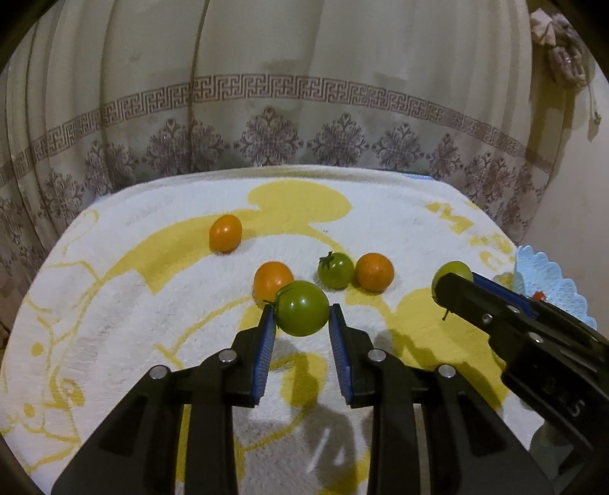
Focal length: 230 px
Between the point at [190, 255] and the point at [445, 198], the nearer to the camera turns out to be the point at [190, 255].
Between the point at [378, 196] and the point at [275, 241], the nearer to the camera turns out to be the point at [275, 241].
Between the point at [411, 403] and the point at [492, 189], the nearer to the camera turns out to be the point at [411, 403].
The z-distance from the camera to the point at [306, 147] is 459 millimeters.
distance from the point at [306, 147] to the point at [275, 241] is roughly 284 millimeters
